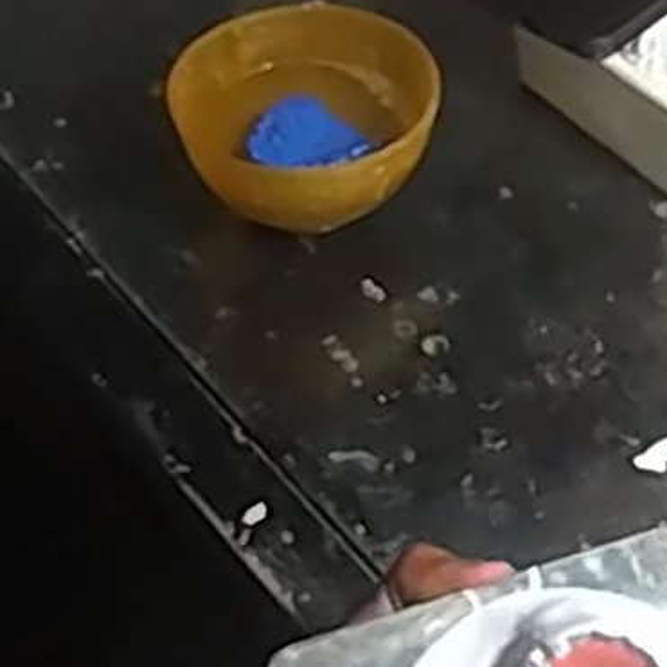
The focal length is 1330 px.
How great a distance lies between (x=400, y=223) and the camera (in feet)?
1.891

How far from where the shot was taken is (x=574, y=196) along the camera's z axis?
0.586 m

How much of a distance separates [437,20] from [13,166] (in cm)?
23.7

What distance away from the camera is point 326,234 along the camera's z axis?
1.884ft

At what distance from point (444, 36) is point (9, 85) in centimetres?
22.2

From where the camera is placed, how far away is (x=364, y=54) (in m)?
0.583

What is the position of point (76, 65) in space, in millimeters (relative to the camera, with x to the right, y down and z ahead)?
(-126, -132, 645)

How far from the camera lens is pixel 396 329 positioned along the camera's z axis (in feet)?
1.770

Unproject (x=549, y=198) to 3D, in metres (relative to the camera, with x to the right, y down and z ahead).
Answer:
(0.093, -0.059, 0.585)

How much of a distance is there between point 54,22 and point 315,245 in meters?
0.205

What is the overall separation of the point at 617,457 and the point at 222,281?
0.176m

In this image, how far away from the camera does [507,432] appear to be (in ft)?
1.663

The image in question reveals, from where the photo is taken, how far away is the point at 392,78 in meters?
0.582

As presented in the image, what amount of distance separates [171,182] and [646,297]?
0.680 feet

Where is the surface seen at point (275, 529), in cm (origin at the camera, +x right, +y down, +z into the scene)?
(-2.1, 7.0, 48.1)

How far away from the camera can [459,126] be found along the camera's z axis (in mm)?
626

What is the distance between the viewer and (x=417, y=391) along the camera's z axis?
0.519 metres
